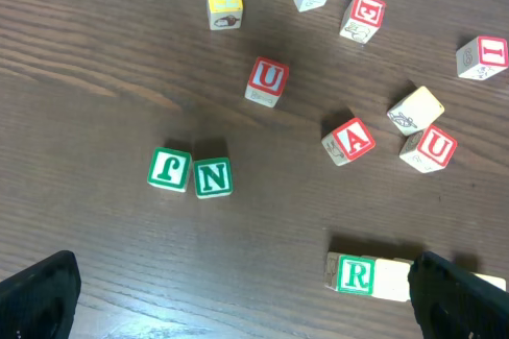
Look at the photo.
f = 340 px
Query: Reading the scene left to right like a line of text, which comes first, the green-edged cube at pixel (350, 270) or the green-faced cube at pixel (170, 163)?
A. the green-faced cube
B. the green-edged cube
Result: A.
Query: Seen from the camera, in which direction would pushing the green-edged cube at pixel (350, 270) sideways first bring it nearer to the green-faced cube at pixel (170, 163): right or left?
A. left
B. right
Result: A.
